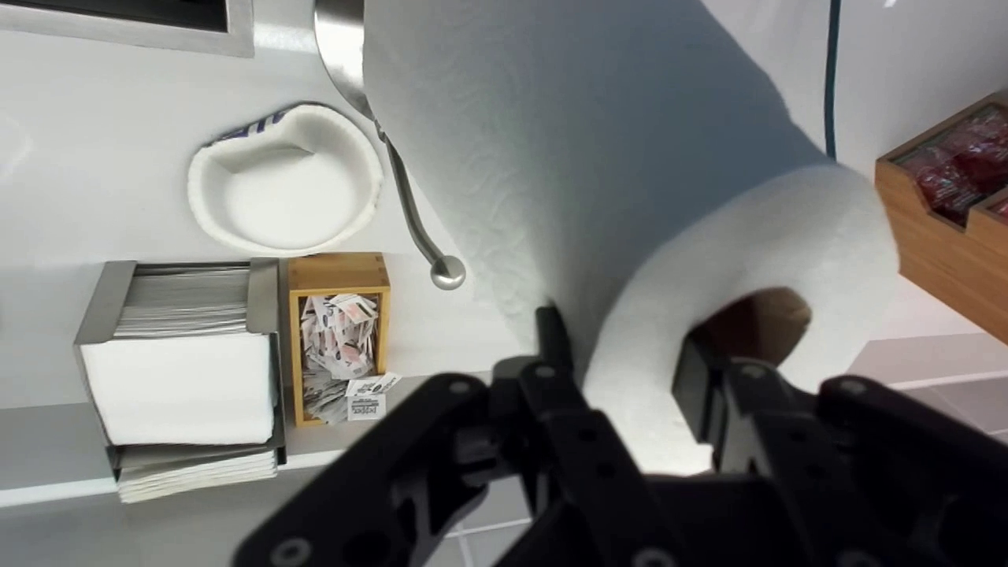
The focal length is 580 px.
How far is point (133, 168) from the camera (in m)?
0.461
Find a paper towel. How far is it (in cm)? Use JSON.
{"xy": [639, 198], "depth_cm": 12.8}
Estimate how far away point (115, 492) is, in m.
0.520
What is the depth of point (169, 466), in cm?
50.0
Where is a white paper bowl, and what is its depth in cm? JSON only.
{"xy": [285, 178], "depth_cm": 46.7}
